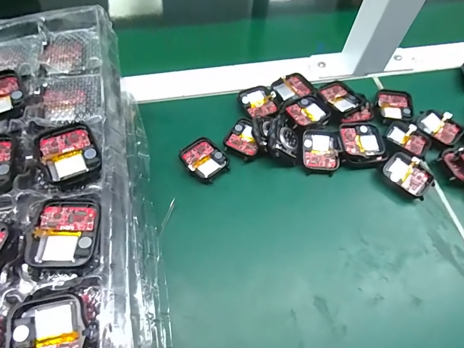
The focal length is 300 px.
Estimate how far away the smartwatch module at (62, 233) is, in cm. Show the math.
Edges: (26, 234), (98, 234)
Real size ≈ 4.3 cm
Apparent size = 98 - 26 = 72 px
Depth = focal length · real size / apparent size = 300 · 4.3 / 72 = 17.9 cm
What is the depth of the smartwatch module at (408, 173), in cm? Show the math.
Edges: (389, 158), (432, 185)
Real size ≈ 4.9 cm
Apparent size = √((432 - 389)² + (185 - 158)²) = 51 px
Depth = focal length · real size / apparent size = 300 · 4.9 / 51 = 28.8 cm
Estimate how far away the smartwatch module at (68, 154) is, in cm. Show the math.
Edges: (39, 166), (99, 148)
Real size ≈ 4.2 cm
Apparent size = √((99 - 39)² + (166 - 148)²) = 63 px
Depth = focal length · real size / apparent size = 300 · 4.2 / 63 = 20.0 cm
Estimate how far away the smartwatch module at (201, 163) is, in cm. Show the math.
Edges: (186, 146), (212, 181)
Real size ≈ 4.3 cm
Apparent size = √((212 - 186)² + (181 - 146)²) = 44 px
Depth = focal length · real size / apparent size = 300 · 4.3 / 44 = 29.3 cm
